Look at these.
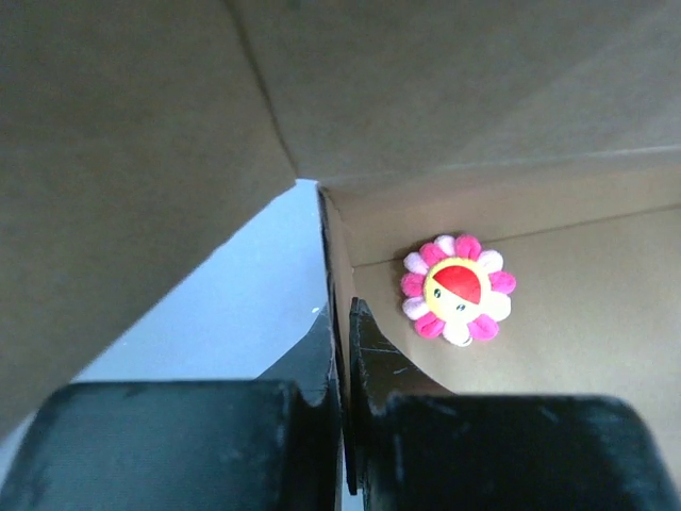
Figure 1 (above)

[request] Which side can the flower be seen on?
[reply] right
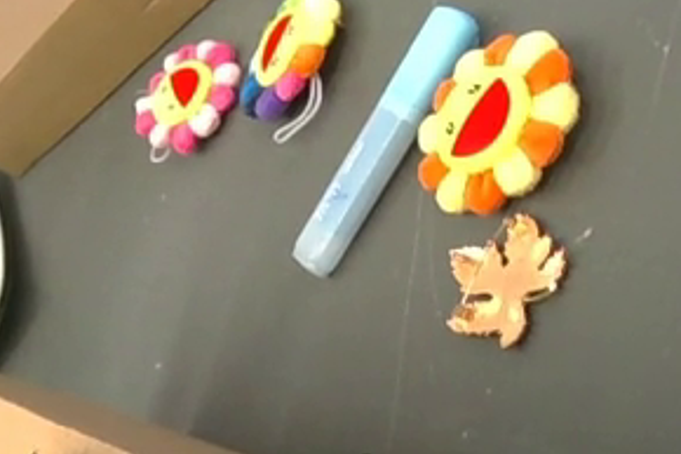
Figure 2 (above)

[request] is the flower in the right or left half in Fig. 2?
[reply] right
